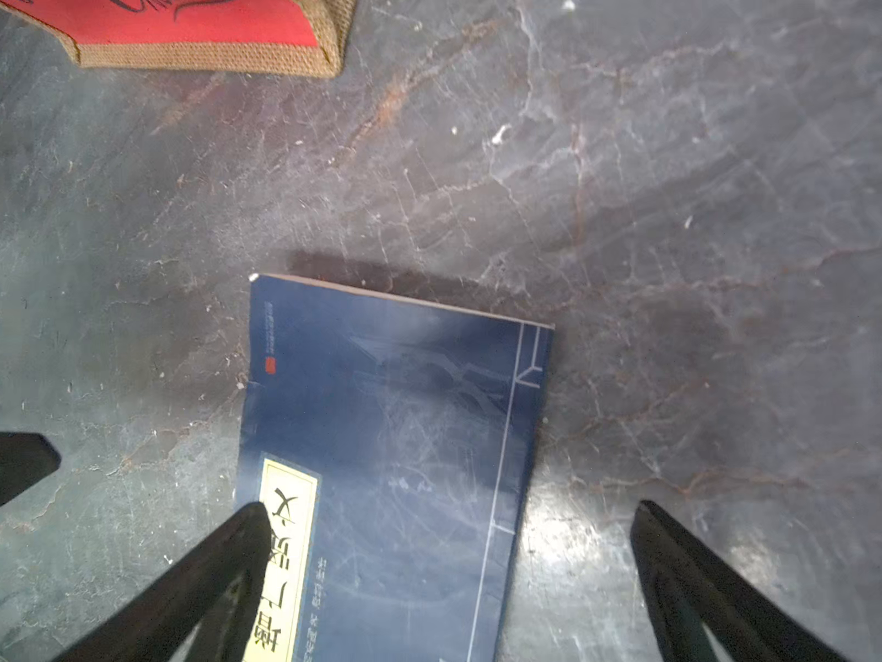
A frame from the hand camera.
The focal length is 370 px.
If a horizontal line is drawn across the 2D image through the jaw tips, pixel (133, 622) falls below it.
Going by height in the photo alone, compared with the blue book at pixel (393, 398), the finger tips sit lower.
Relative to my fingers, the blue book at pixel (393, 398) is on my left.
